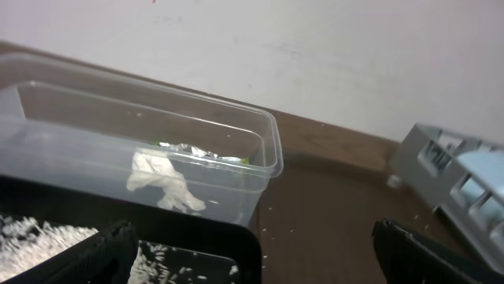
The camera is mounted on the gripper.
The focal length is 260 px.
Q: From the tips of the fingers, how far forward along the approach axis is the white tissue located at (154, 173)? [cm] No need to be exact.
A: 13 cm.
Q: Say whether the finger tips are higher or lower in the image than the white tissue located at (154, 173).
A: Lower.
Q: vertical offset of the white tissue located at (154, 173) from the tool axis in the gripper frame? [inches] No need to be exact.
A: 2 in down.
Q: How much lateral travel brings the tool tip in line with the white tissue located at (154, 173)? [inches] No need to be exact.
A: 4 in left.
